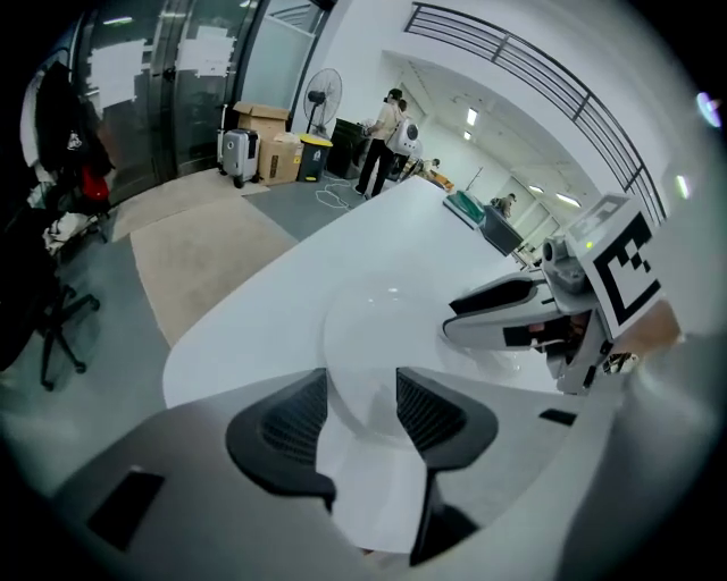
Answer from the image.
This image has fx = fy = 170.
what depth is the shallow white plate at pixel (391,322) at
Roughly 14.0 cm from the viewpoint.

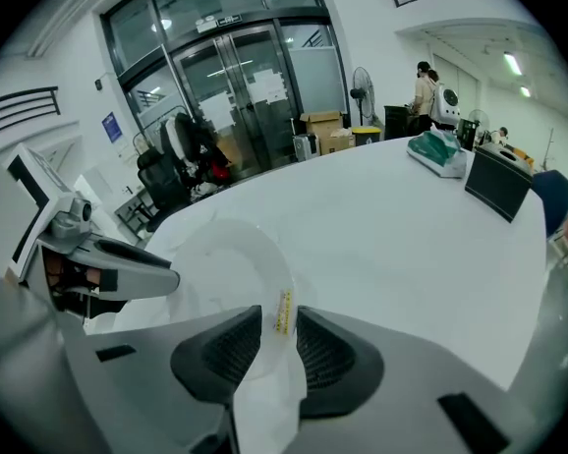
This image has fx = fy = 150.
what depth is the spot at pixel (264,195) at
Roughly 33.9 cm from the viewpoint.

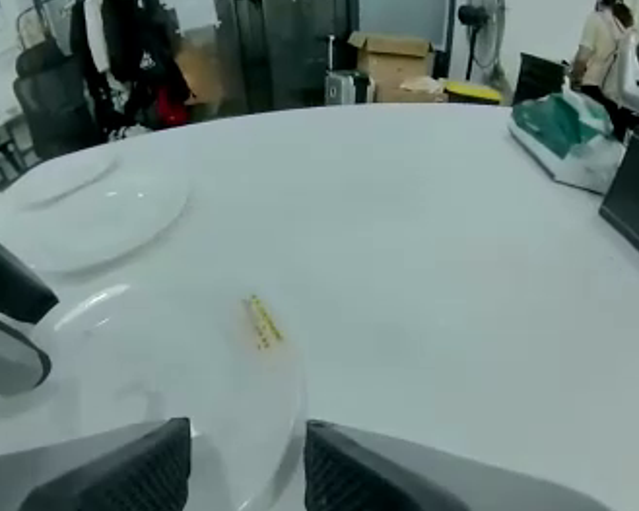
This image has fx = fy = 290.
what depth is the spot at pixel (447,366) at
Roughly 14.3 cm from the viewpoint.

